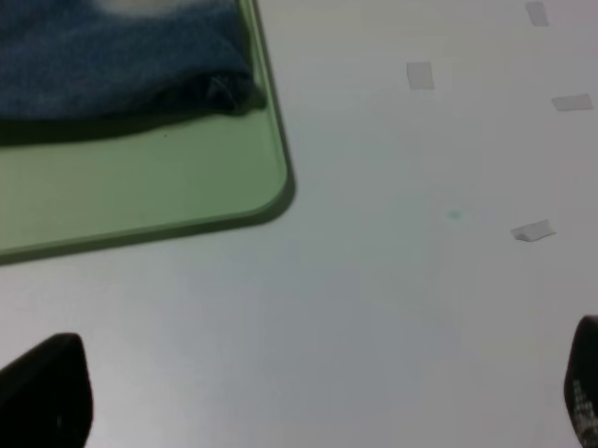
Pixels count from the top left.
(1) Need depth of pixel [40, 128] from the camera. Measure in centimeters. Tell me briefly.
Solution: Its depth is about 41.6 centimeters.
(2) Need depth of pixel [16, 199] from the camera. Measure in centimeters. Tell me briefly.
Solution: Its depth is about 37.9 centimeters.
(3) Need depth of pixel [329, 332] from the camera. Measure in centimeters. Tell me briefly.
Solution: Its depth is about 34.1 centimeters.
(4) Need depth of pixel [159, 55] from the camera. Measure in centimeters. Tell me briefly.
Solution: Its depth is about 42.8 centimeters.
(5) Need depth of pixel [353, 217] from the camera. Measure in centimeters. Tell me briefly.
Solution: Its depth is about 37.7 centimeters.
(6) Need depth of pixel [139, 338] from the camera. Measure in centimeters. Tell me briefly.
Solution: Its depth is about 33.9 centimeters.
